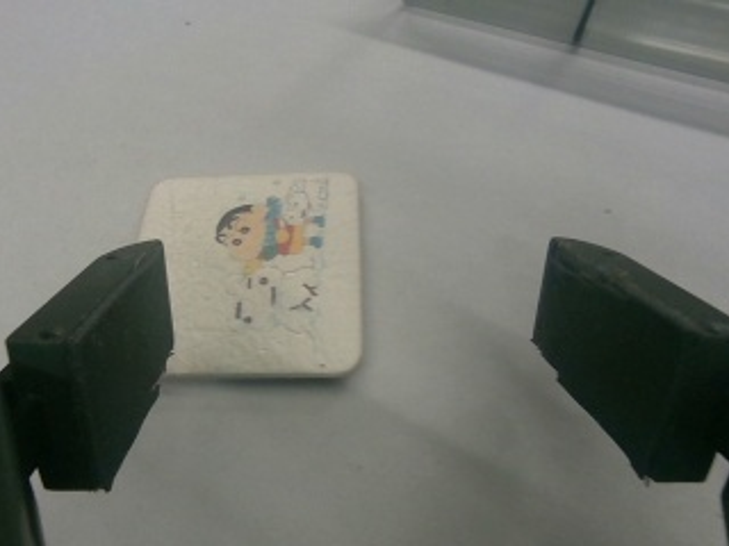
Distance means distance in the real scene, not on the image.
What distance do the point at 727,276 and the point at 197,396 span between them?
12.8 cm

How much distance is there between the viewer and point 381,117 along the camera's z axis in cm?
15.4

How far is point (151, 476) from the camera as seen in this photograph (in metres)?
0.101

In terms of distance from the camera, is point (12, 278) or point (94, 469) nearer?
point (94, 469)

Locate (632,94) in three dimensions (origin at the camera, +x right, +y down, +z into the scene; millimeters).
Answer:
(81, -54, 158)

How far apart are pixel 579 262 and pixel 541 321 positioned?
0.70 inches

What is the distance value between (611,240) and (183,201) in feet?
0.366

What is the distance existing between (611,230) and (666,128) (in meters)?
0.043

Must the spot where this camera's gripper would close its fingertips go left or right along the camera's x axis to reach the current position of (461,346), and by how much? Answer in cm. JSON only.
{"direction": "right", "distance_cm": 2.4}

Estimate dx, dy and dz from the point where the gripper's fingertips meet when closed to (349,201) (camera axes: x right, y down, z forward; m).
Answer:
(-0.002, -0.025, 0.017)

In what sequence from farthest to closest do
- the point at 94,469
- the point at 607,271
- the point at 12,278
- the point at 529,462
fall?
the point at 12,278
the point at 529,462
the point at 607,271
the point at 94,469

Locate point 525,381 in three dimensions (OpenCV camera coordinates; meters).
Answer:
(0.035, 0.024, 0.112)

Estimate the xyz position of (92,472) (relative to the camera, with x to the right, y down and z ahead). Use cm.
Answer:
(-3.7, 2.7, 6.3)

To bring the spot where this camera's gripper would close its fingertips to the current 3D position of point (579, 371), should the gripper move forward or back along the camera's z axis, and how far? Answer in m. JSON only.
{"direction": "back", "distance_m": 0.025}

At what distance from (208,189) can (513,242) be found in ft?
0.268

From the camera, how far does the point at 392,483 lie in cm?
10.1

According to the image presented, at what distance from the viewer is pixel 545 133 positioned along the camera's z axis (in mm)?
150

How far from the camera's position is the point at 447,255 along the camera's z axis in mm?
128

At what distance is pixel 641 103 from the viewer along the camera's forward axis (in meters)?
0.156

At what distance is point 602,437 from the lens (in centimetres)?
10.6

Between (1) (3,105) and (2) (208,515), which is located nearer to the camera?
(2) (208,515)

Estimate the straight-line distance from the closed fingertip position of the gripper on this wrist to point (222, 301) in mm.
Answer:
32

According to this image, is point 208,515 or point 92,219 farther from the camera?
point 92,219

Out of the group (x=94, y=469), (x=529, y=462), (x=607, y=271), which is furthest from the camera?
(x=529, y=462)

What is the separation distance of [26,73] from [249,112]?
8.9 centimetres

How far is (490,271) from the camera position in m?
0.126

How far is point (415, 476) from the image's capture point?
102 millimetres
